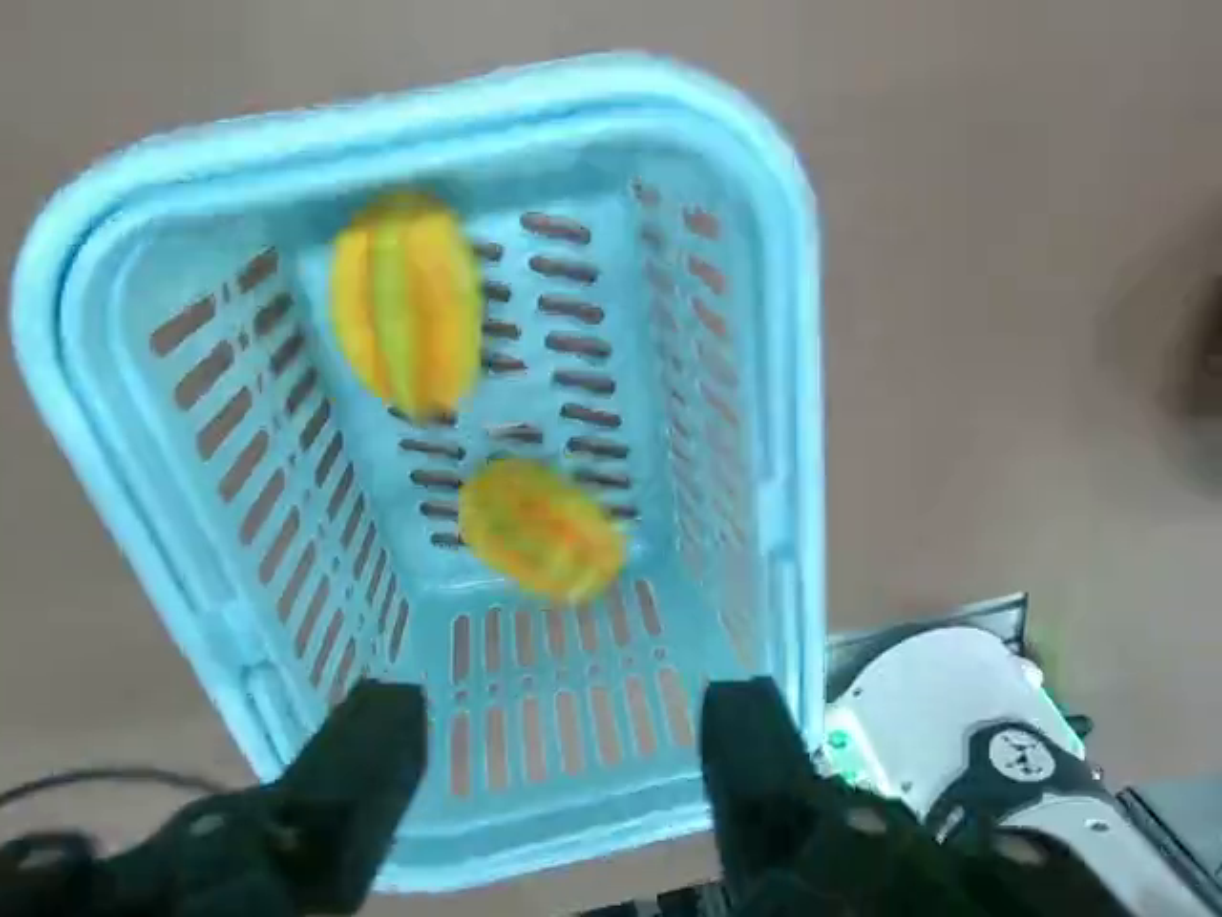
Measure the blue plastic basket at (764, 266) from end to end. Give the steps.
Real size ≈ 23.8 cm
Edges: (119, 545), (824, 417)
Size in pixels = √((824 − 119)² + (545 − 417)²) = 717 px
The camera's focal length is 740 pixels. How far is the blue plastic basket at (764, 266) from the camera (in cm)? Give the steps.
Depth = focal length × real size / size in pixels = 740 × 23.8 / 717 = 24.6 cm
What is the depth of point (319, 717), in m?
0.313
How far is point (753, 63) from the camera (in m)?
0.364
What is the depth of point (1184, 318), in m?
0.473
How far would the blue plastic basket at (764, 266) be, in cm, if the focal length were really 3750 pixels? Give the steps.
Depth = focal length × real size / size in pixels = 3750 × 23.8 / 717 = 124.5 cm
